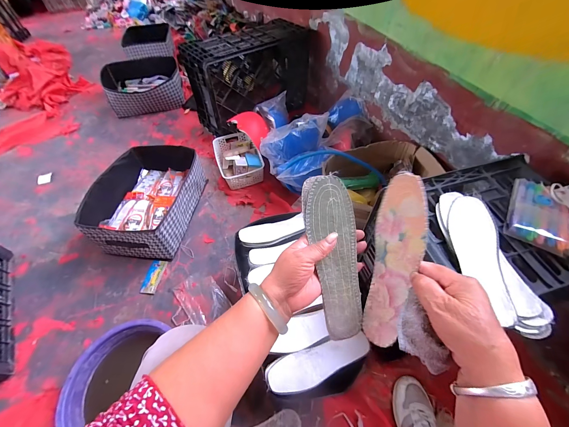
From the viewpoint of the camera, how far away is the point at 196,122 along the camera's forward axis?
1474 mm

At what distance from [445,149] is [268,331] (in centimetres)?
82.4

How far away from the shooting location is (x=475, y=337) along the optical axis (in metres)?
0.22

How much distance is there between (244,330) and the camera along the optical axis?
28.5 centimetres

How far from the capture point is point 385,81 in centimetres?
96.3

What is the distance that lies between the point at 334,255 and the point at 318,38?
1.35 metres

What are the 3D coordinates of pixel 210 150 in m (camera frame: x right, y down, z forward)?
(-0.381, -0.324, 1.280)

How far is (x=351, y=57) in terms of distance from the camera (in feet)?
3.64

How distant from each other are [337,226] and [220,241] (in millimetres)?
705

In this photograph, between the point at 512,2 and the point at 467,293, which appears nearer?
the point at 467,293

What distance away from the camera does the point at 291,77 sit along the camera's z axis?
56.91 inches

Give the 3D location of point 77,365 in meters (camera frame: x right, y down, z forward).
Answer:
(-0.534, 0.392, 0.640)

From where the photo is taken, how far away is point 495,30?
613 millimetres

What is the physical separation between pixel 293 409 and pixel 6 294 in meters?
1.03

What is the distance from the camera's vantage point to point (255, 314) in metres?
0.30

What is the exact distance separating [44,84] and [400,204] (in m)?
2.27

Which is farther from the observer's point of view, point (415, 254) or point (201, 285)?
point (201, 285)

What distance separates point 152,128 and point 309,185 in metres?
1.41

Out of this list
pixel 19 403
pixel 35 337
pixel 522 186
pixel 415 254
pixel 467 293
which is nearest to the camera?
pixel 467 293

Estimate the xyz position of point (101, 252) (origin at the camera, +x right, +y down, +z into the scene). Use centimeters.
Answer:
(-69.5, 14.9, 93.7)

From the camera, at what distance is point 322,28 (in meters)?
1.25

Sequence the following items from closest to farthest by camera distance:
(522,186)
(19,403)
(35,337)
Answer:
(522,186) < (19,403) < (35,337)

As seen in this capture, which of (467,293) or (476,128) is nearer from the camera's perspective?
(467,293)
